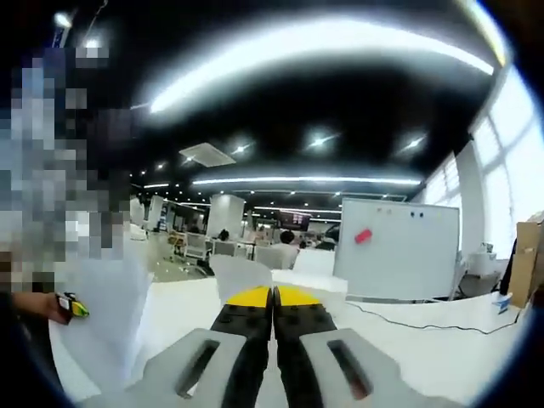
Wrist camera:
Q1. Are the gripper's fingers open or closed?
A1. Closed, or very nearly so.

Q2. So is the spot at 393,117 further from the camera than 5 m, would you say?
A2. No.

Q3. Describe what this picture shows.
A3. A wide-angle view from a gripper over a white table in a large office with a dark ceiling, bright lights, desks and chairs, with part of the left side pixelated.

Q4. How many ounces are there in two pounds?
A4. There are 32 ounces in two pounds.

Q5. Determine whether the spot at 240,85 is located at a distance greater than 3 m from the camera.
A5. No.

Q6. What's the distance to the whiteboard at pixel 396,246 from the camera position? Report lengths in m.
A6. Estimated at 0.9 m.

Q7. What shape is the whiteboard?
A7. The whiteboard is rectangular.

